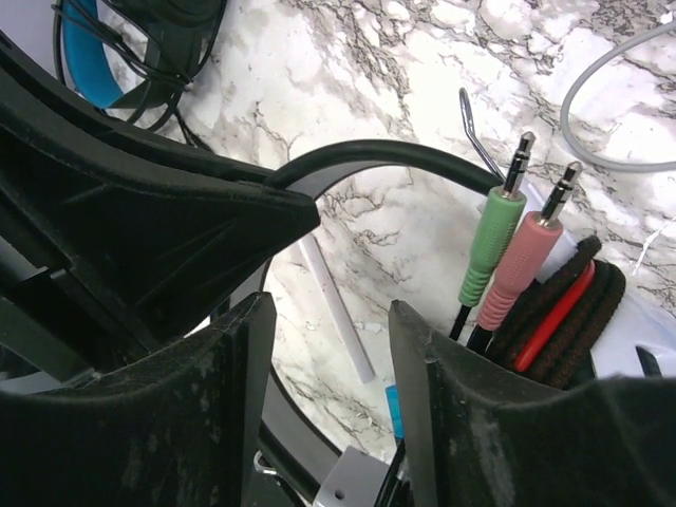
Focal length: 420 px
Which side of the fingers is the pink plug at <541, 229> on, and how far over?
55mm right
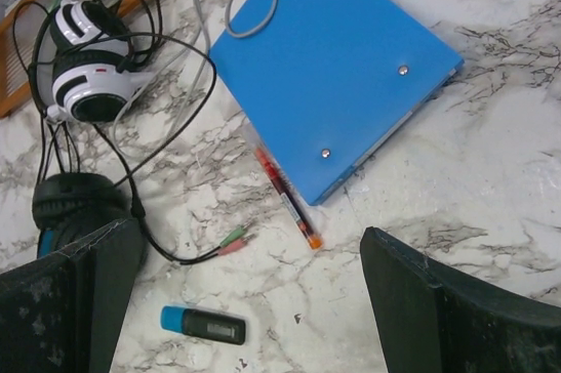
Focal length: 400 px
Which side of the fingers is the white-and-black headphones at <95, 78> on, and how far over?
178mm left
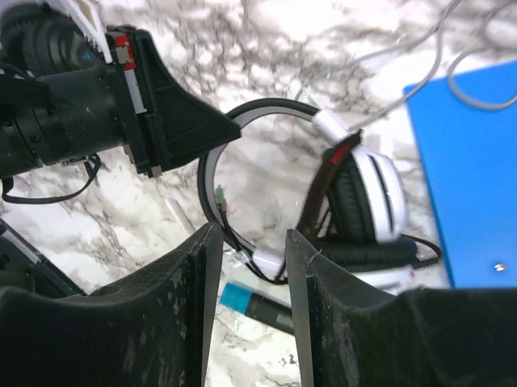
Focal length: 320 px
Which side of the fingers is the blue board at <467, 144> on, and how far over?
216mm right
